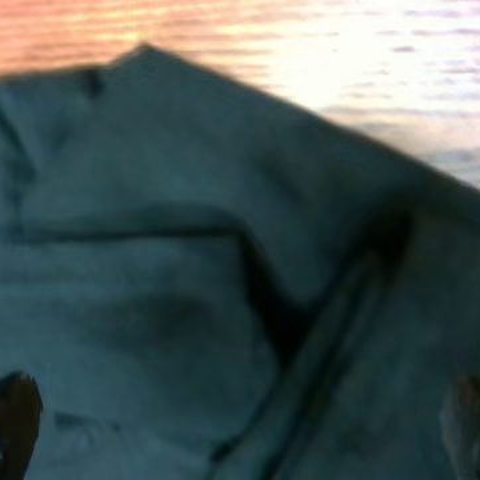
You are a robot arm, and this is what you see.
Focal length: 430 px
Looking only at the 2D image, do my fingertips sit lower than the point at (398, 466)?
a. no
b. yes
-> a
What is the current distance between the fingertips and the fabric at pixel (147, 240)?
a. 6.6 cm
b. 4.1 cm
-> a
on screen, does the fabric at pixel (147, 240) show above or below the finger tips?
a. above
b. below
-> a
